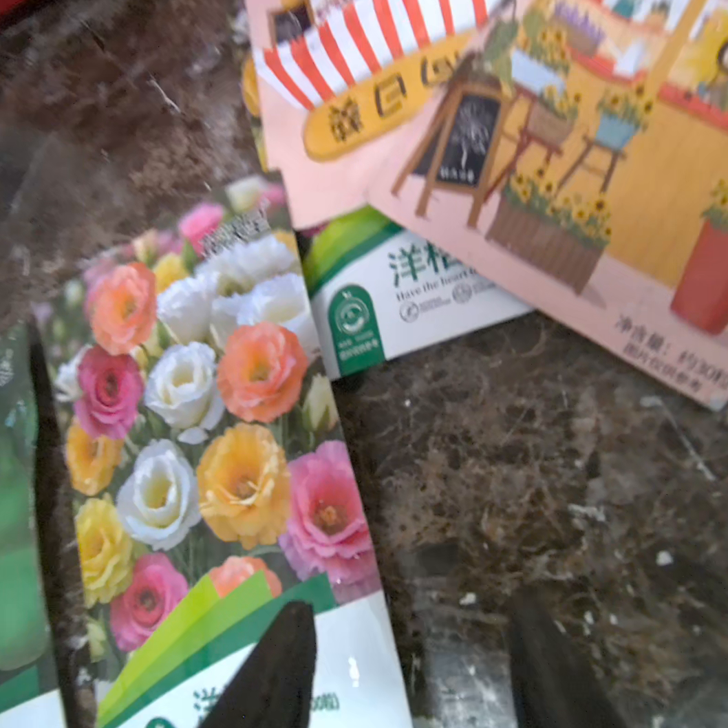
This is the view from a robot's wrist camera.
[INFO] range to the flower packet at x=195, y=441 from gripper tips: 3.9 inches
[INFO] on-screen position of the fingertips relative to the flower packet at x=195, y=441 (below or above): below
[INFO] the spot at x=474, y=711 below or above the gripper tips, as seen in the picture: below
